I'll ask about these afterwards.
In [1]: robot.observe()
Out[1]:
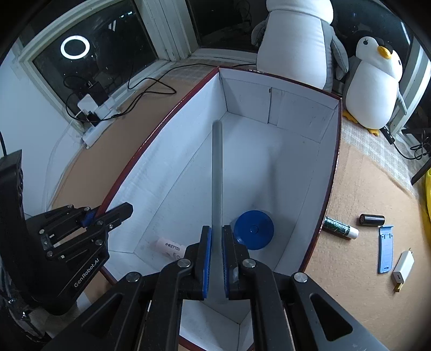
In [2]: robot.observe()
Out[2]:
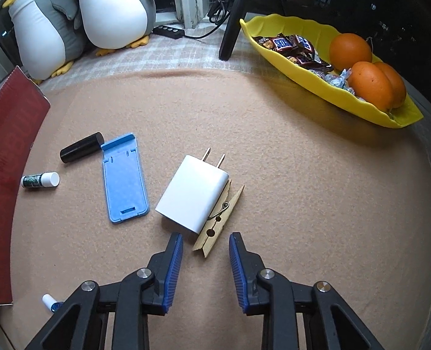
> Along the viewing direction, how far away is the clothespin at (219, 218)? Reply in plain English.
Its depth is about 0.133 m.
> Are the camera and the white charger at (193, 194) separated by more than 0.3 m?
Nope.
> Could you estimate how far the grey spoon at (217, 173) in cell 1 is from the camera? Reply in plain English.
I'd estimate 0.135 m.
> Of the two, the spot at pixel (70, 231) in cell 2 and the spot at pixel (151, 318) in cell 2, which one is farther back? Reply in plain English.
It would be the spot at pixel (70, 231) in cell 2.
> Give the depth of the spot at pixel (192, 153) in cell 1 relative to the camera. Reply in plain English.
About 0.263 m from the camera.
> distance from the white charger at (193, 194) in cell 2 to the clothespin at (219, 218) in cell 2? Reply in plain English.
That's roughly 0.026 m.
